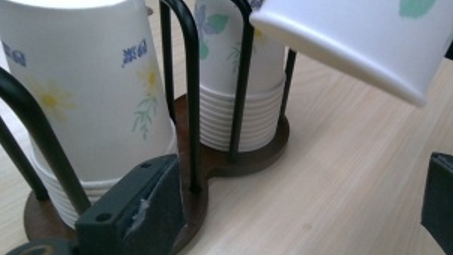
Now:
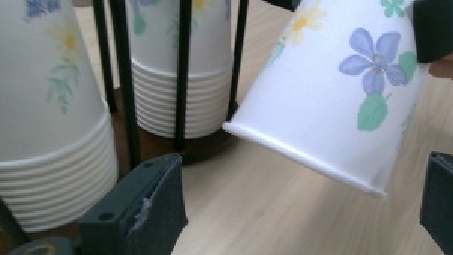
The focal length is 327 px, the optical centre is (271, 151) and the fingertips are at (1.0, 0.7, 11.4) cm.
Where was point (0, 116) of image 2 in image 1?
[98, 145]
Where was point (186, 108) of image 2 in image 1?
[242, 126]
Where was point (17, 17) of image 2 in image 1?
[117, 65]
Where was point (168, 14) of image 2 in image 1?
[230, 42]
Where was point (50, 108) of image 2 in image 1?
[134, 136]
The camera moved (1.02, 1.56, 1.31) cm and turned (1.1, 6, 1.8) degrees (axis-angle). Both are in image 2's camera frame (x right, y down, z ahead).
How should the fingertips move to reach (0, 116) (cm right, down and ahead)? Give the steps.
Same point in image 1: (98, 145)
Lens distortion: small
With the camera's turn undone = (98, 145) rotated by (-1.1, -6, -1.8) degrees = (51, 157)
Parallax in x = 51 − 0 = 51 px
Pixels from centre = 51 − 271 = -220 px
Depth = (focal length × move right − pixels from centre × move ahead) ÷ parallax = (327 × 1.02 − (-220) × 1.31) ÷ 51 = (333.54 − (-288.2)) ÷ 51 = 621.74 ÷ 51 = 12.2 cm
Right of the camera ≈ -10.3 cm
Down from the camera ≈ -1.3 cm
From the fingertips = (right, down, depth) − fingertips = (-10.3, -1.3, 12.2) − (1.0, 0.7, 11.4) = (-11.3, -2.0, 0.8) cm
Is that point where the fingertips would close? no
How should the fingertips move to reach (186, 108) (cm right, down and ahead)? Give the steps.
Same point in image 1: (242, 126)
Lens distortion: small
With the camera's turn undone = (242, 126) rotated by (-1.1, -6, -1.8) degrees = (206, 133)
Parallax in y = 133 − 108 = 25 px
Pixels from centre = 133 − 151 = -18 px
Depth = (focal length × move down − pixels from centre × move ahead) ÷ parallax = (327 × 1.56 − (-18) × 1.31) ÷ 25 = (510.12 − (-23.58)) ÷ 25 = 533.7 ÷ 25 = 21.3 cm
Right of the camera = (x − centre x) × depth ÷ focal length = (186 − 271) × 21.3 ÷ 327 = -5.5 cm
Down from the camera = (y − centre y) × depth ÷ focal length = (108 − 151) × 21.3 ÷ 327 = -2.8 cm
From the fingertips = (right, down, depth) − fingertips = (-5.5, -2.8, 21.3) − (1.0, 0.7, 11.4) = (-6.5, -3.5, 9.9) cm
Is that point where the fingertips would close? no
